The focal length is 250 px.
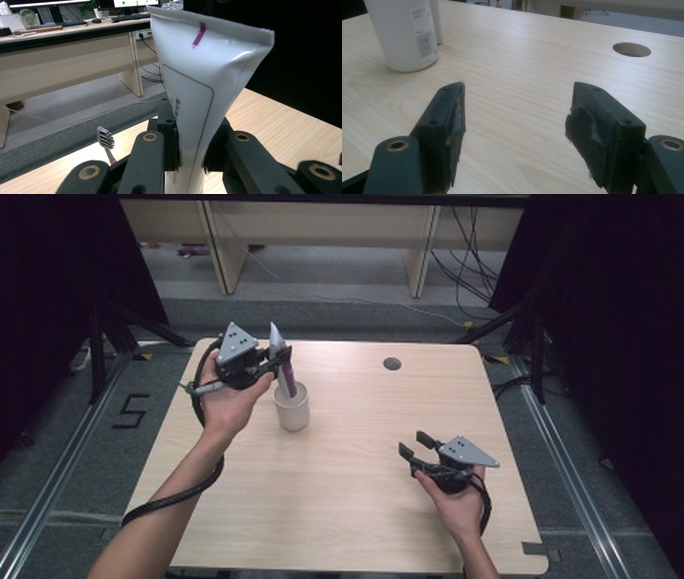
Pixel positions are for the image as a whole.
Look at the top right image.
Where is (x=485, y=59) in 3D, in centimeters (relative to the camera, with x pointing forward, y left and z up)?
(34.1, 3.8, 5.2)

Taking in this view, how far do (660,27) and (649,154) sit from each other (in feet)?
7.475

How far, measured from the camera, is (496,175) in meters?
0.189

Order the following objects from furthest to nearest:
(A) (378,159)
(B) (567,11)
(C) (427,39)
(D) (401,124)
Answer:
(B) (567,11), (C) (427,39), (D) (401,124), (A) (378,159)

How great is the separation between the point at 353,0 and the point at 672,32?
212.7 centimetres

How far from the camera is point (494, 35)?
1.348ft

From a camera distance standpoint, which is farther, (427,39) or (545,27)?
(545,27)

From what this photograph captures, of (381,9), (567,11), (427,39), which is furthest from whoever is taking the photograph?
(567,11)

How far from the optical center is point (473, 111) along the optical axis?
0.250 meters

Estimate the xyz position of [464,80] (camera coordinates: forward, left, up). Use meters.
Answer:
(0.297, 0.059, 0.020)

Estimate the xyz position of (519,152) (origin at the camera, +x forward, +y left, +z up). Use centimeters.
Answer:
(20.7, -0.5, -4.5)

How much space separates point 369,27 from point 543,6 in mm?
1450

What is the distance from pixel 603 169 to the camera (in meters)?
0.080

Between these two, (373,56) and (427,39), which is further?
(373,56)

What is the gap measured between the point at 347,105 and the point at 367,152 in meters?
0.087

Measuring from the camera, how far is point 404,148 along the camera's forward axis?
0.064 metres

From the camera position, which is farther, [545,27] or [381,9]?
[545,27]

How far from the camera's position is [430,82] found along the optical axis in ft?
0.969

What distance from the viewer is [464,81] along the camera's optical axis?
29.6 centimetres

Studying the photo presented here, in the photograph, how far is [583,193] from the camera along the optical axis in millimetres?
177

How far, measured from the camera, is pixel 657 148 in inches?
2.70

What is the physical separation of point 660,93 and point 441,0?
546 mm
